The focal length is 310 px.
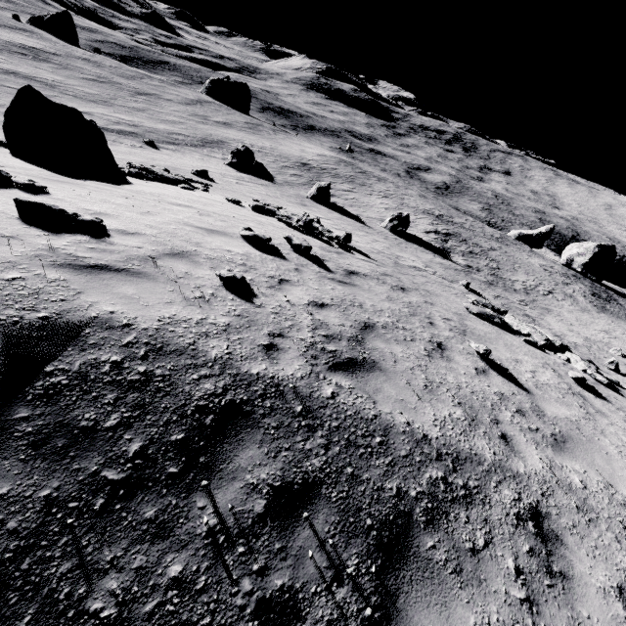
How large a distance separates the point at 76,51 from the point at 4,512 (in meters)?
103

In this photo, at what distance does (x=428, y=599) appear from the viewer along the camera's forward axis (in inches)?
114

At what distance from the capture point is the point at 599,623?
10.6ft

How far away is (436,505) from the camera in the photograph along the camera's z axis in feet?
12.1

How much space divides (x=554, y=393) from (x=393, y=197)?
45.4 metres

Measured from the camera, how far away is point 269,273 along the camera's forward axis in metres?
7.27

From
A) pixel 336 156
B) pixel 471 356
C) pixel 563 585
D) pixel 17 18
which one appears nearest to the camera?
pixel 563 585

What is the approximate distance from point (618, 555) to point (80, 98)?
6141cm

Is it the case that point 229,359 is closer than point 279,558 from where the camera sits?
No

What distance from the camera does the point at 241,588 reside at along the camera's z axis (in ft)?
8.24

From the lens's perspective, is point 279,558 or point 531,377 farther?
point 531,377

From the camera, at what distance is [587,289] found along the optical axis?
41750mm

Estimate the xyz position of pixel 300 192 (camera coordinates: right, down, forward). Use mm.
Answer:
(-1362, -13460, 34875)

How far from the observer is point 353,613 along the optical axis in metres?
2.64

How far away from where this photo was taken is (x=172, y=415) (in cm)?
324

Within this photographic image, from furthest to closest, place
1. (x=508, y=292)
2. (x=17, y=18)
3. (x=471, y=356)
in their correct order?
(x=17, y=18), (x=508, y=292), (x=471, y=356)

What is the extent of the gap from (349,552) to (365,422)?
1.45m

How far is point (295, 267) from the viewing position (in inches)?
335

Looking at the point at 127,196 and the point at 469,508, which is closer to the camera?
the point at 469,508

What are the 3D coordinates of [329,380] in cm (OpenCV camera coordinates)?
(23, 96, 450)

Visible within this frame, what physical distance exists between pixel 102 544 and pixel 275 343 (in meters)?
2.87

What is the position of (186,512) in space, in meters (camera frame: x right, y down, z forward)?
(-1.10, 1.73, 2.72)

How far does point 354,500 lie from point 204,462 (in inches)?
63.9
